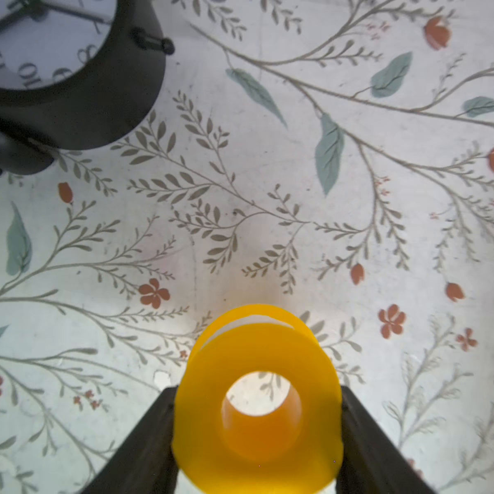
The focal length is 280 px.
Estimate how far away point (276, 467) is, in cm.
7.6
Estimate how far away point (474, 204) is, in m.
0.15
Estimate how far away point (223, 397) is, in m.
0.07
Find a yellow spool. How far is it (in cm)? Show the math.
Position in the image: (239, 453)
Endpoints: (175, 399), (341, 399)
Apparent size = 341 − 175 = 166 px
True size ≈ 4.6 cm
Depth = focal length × true size / apparent size = 280 × 4.6 / 166 = 7.8 cm
